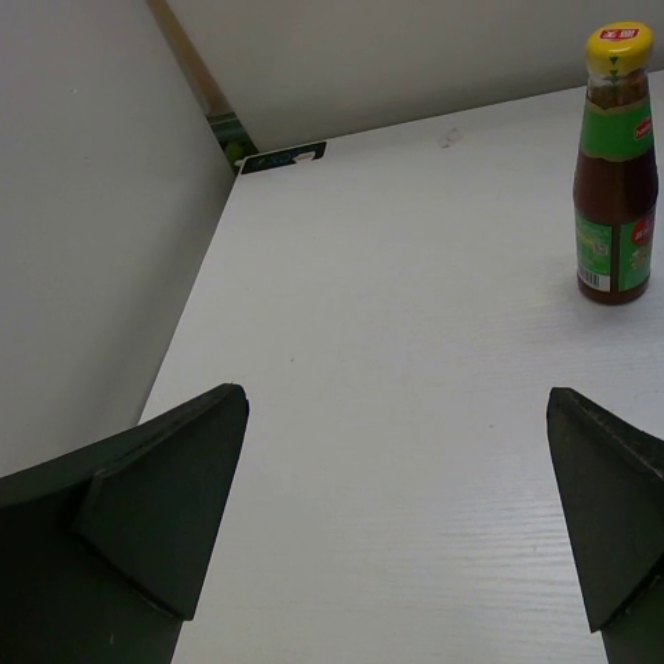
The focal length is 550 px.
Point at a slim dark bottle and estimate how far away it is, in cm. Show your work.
Location: (614, 179)
Edge pixels: (577, 163), (655, 163)
Size in pixels = 655 - 577 = 78 px
Actual size ≈ 4.5 cm
Distance = focal length · actual size / size in pixels = 550 · 4.5 / 78 = 31.7 cm
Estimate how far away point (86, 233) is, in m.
0.487
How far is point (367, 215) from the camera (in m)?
0.553
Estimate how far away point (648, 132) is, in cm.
30.8
